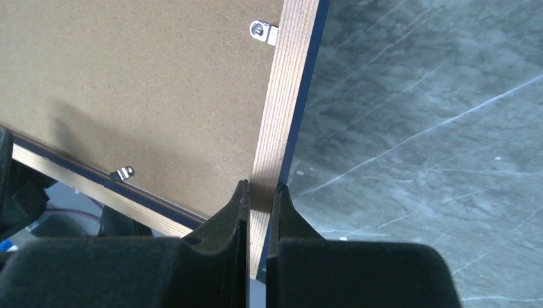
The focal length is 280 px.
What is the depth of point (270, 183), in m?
0.132
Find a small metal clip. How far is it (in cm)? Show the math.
Position in the image: (125, 172)
Opposite edges: (112, 179), (133, 169)
Size in pixels = √((133 − 112)² + (179 − 169)²) = 23 px
Physical size ≈ 1.7 cm
Depth = focal length × physical size ÷ size in pixels = 280 × 1.7 ÷ 23 = 20.7 cm
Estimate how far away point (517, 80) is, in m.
0.183
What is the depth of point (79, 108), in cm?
20.1
